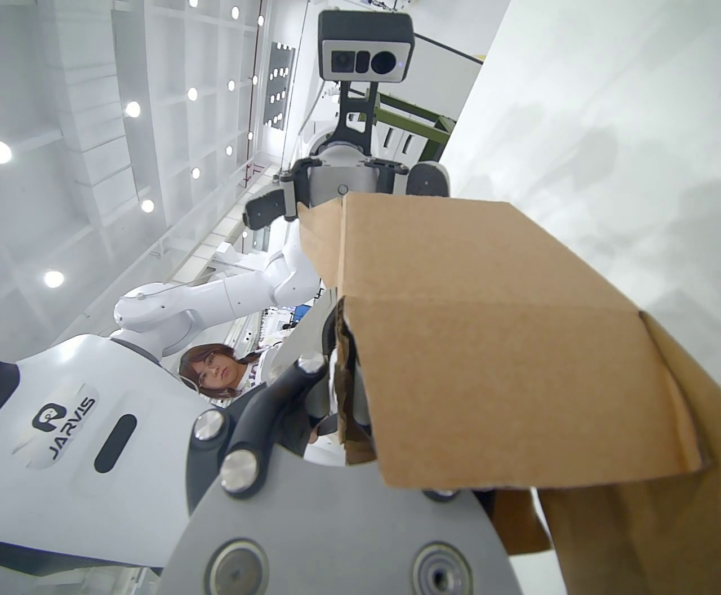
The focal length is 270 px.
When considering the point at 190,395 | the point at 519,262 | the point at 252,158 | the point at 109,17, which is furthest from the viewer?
the point at 252,158

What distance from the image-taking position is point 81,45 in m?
3.004

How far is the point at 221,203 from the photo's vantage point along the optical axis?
236.30 inches

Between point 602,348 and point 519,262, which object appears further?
point 519,262

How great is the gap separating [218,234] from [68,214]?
2.489m

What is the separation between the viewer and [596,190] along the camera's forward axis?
205 millimetres

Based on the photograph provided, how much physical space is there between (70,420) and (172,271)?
18.113ft

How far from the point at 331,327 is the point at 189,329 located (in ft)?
1.741

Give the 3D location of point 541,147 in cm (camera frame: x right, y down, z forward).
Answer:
(20.1, -14.6, 27.5)

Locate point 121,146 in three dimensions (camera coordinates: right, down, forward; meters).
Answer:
(-3.588, -2.108, 3.902)

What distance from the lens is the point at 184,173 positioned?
500.5 centimetres

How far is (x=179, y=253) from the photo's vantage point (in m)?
5.085

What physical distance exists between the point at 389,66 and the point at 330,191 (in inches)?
3.90

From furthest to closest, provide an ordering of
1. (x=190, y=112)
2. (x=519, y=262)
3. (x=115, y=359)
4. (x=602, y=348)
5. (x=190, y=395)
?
1. (x=190, y=112)
2. (x=190, y=395)
3. (x=115, y=359)
4. (x=519, y=262)
5. (x=602, y=348)

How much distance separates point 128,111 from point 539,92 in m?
5.735

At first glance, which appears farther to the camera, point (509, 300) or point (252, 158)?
point (252, 158)

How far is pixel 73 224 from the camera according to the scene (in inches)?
139.75

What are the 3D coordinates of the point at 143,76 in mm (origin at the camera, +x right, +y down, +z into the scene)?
(-3217, -3166, 3792)

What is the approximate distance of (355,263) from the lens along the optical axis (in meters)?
0.081

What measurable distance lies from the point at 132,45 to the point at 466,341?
5.993m

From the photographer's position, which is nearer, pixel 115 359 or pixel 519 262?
pixel 519 262

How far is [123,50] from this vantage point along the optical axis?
360.1 cm

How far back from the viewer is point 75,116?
320.5 cm
